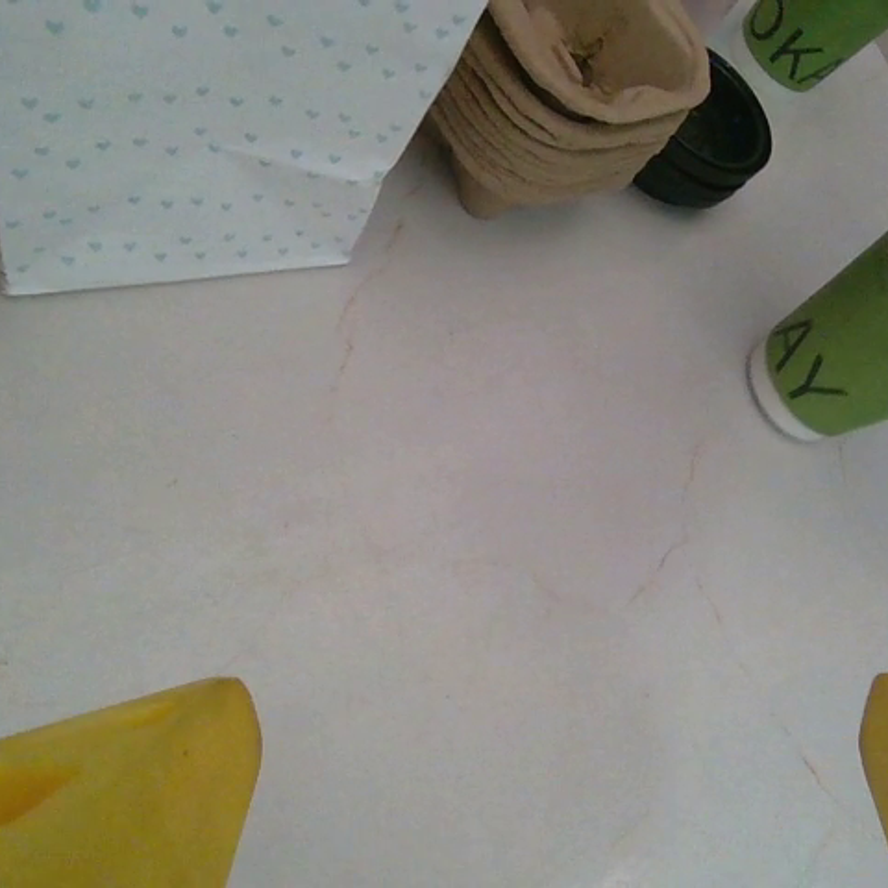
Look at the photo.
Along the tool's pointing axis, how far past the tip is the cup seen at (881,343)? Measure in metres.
0.222 m.
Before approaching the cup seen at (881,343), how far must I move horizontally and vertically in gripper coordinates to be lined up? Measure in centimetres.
13.6 cm right and 2.1 cm down.
